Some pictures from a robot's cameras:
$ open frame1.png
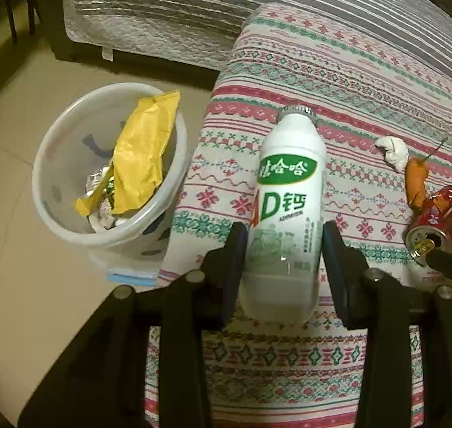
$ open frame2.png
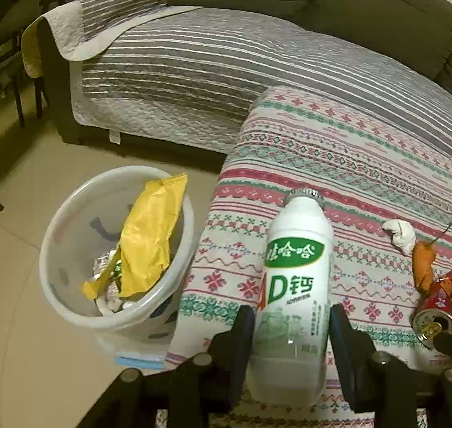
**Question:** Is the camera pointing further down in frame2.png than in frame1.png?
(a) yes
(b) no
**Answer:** (b) no

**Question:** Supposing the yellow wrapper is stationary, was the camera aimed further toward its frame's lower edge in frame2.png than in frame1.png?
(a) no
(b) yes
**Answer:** (a) no

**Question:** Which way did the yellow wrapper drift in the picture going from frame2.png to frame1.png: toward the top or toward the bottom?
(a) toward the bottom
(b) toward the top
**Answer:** (b) toward the top

